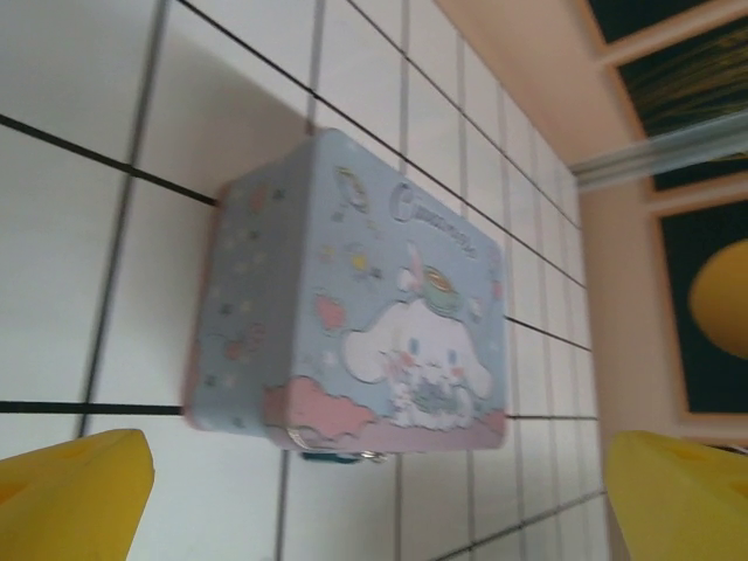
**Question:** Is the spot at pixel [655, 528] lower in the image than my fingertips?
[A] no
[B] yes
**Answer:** B

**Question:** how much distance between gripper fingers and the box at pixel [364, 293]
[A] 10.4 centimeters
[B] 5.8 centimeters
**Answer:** A

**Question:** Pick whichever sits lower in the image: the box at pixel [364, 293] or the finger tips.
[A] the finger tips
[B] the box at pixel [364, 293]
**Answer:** A

